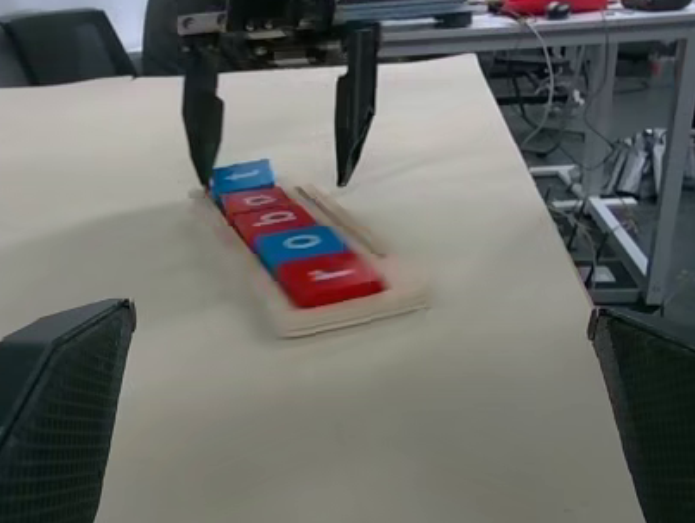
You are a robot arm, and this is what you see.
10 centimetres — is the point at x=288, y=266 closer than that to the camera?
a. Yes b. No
b
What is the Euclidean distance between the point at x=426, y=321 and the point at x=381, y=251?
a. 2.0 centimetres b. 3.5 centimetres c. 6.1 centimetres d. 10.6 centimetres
c
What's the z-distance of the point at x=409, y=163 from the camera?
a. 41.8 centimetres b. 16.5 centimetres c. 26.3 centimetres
a
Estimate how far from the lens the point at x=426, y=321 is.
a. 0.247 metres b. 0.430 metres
a
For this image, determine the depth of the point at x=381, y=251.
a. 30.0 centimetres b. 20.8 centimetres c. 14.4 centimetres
a
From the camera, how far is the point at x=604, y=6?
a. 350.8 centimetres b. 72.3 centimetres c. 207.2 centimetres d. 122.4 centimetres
d
